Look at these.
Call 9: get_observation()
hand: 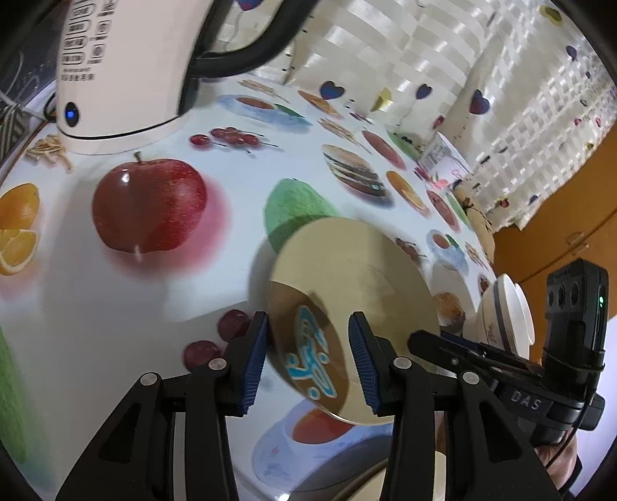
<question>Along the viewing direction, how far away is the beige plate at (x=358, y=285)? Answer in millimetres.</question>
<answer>170 mm</answer>
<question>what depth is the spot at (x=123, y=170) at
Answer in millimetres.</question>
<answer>123 mm</answer>
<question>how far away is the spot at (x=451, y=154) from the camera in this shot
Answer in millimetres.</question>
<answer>368 mm</answer>
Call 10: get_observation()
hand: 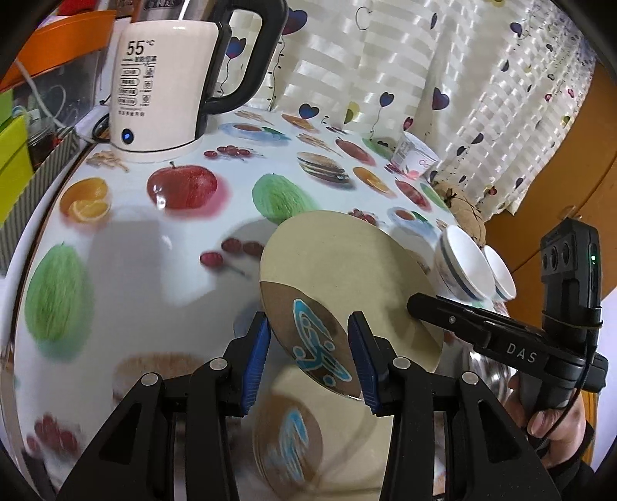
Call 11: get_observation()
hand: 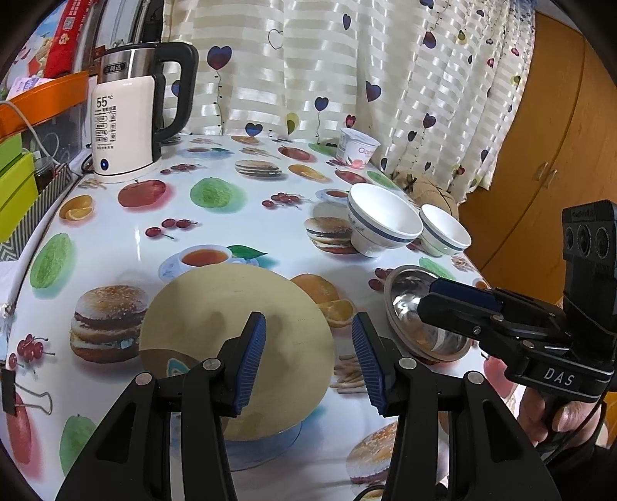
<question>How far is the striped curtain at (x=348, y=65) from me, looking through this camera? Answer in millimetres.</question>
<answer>496 mm</answer>
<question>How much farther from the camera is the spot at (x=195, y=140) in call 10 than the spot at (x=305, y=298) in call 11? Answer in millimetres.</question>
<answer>56 mm</answer>
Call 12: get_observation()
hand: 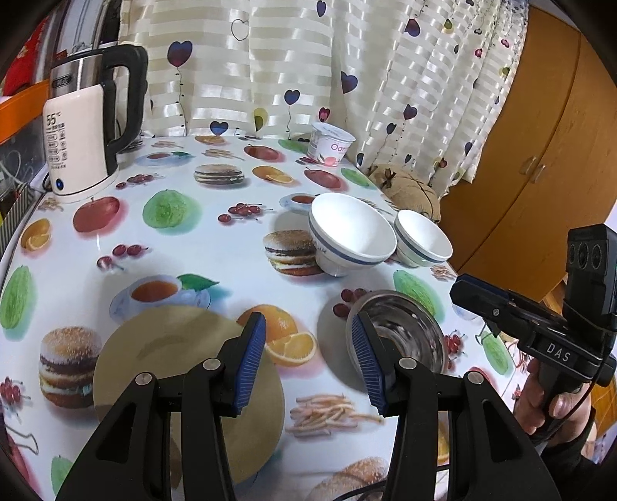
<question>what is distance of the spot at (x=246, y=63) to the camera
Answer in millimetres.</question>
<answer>371 mm</answer>
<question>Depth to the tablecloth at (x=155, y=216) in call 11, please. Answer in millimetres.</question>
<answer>266 mm</answer>
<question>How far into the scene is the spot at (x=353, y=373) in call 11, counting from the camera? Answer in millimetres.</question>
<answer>199 mm</answer>
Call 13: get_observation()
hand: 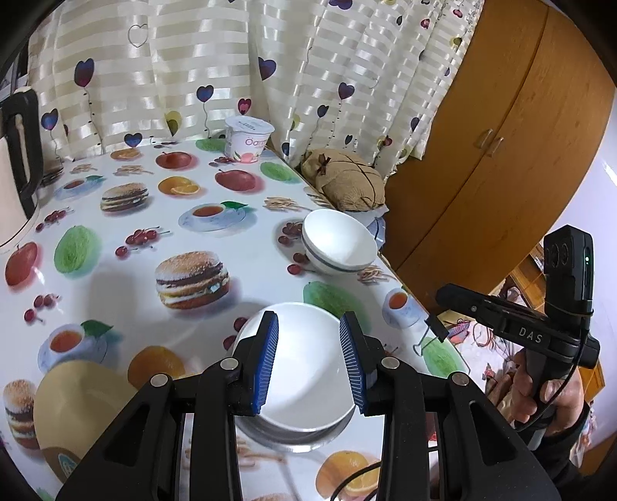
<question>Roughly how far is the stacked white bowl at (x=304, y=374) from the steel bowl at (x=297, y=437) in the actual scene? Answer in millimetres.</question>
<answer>65 mm</answer>
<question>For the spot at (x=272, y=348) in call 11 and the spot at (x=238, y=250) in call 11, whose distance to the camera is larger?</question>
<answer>The spot at (x=238, y=250) in call 11</answer>
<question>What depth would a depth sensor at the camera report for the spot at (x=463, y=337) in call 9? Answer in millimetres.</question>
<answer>226 mm</answer>
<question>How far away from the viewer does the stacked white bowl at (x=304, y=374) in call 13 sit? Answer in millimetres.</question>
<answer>209 mm</answer>
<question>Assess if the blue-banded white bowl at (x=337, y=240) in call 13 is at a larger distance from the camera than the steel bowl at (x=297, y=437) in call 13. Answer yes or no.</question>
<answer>Yes</answer>
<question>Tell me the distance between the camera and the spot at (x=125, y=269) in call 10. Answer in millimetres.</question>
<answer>154 mm</answer>
